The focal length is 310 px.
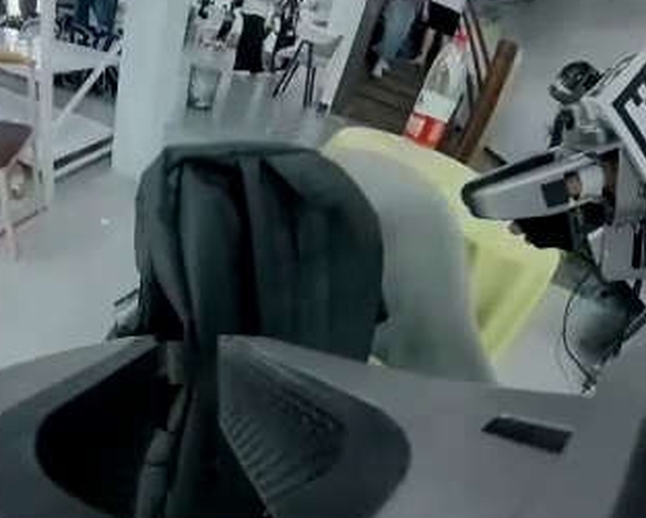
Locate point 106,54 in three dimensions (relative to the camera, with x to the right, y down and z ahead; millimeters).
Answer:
(-1038, -1036, 1081)

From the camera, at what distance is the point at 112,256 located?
41.85 inches

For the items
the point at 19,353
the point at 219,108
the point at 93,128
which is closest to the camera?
the point at 19,353

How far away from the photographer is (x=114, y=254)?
3.511 feet

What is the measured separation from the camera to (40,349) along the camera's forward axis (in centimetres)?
71.2

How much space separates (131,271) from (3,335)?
1.734 feet

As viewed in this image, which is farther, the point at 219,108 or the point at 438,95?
the point at 219,108

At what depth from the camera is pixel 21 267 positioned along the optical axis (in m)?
0.802

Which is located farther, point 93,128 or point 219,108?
point 219,108

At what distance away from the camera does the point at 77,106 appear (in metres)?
1.288

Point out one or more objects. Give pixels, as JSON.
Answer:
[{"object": "bag strap", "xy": [197, 277]}]

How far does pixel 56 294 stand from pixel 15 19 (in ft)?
8.703

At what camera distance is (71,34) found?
1.163 meters

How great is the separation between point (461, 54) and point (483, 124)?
8.524ft

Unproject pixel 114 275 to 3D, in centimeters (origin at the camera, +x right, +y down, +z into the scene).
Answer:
(-77.1, 9.8, 101.9)

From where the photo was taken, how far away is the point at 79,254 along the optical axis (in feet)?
3.212

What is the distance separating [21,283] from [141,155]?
88.0cm

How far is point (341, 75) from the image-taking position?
2.870 meters
